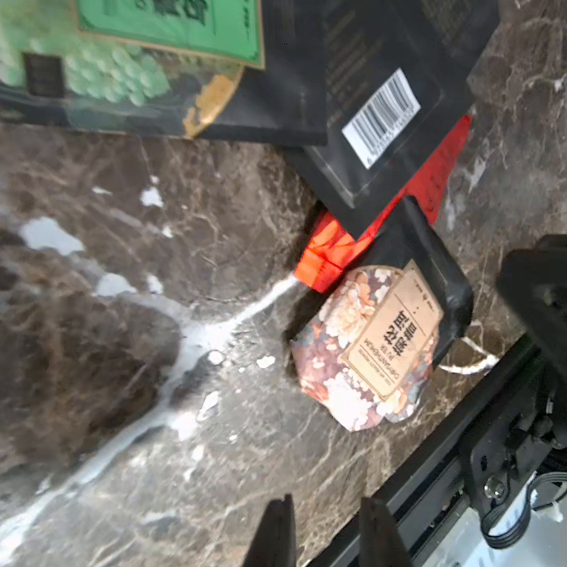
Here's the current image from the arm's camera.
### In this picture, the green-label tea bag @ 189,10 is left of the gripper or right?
left

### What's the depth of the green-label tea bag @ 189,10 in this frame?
107 millimetres

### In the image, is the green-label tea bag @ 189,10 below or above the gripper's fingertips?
above

